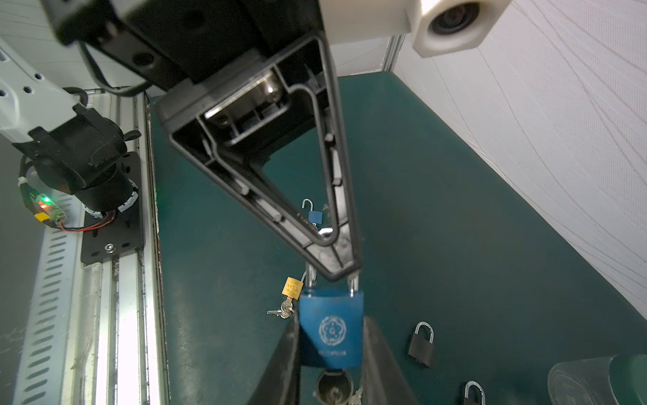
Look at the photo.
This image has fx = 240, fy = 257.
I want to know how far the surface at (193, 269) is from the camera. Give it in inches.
Depth: 14.2 inches.
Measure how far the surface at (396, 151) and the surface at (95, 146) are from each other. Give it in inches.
Best guess: 21.0 inches.
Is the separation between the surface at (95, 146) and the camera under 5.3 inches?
No.
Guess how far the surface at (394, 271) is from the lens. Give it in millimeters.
The camera is 398 millimeters from the surface at (394, 271).
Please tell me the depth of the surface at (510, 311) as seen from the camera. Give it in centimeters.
Roughly 38.3 centimeters from the viewpoint.
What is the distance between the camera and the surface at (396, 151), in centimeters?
Estimated at 57.2 centimeters.
